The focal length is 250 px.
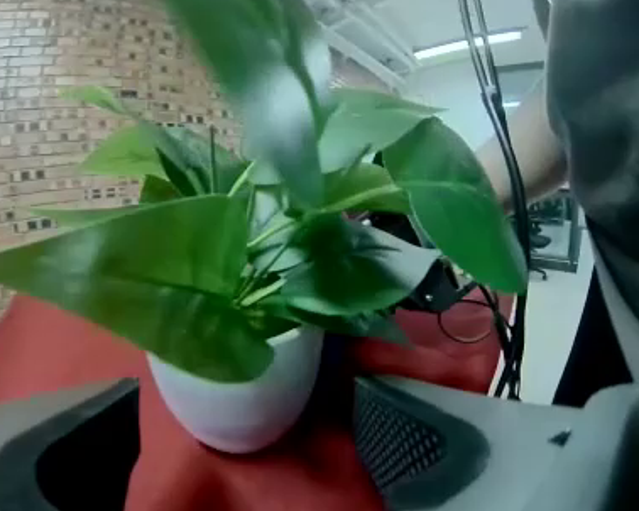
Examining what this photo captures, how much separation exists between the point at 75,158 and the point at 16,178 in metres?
0.435

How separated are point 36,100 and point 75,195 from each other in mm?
754

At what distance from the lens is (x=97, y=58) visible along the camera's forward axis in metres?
1.139

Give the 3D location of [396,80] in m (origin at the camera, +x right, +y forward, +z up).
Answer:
(1.778, 4.932, 3.621)

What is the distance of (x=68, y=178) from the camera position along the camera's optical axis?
115.7 centimetres

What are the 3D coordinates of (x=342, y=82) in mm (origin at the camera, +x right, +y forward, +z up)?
(456, 3547, 2598)

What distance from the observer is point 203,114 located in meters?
1.907

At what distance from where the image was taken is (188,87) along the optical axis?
1757mm

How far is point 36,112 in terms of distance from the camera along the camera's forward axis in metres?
0.900

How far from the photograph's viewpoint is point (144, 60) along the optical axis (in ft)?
4.670

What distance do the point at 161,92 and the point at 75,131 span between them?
2.495 feet

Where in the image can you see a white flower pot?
(212, 405)

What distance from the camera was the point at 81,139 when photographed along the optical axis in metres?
1.186

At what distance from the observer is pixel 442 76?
4.818 m
